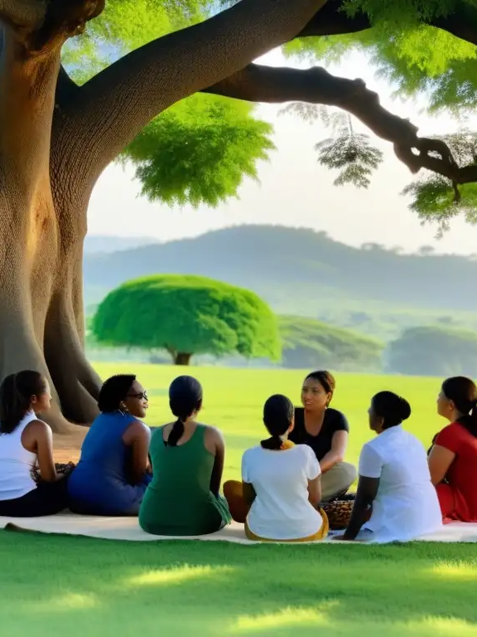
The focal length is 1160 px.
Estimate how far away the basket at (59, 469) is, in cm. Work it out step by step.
Edges: (31, 474), (75, 469)
True size ≈ 29.5 cm
Size in the image = √((75 − 31)² + (474 − 469)²) = 44 px
Distance = focal length × true size / size in the image = 1160 × 29.5 / 44 = 777.7 cm
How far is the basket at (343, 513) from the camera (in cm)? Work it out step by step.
Edges: (328, 521), (371, 504)
True size ≈ 28.8 cm
Size in the image = √((371 − 328)² + (521 − 504)²) = 46 px
Distance = focal length × true size / size in the image = 1160 × 28.8 / 46 = 726.3 cm
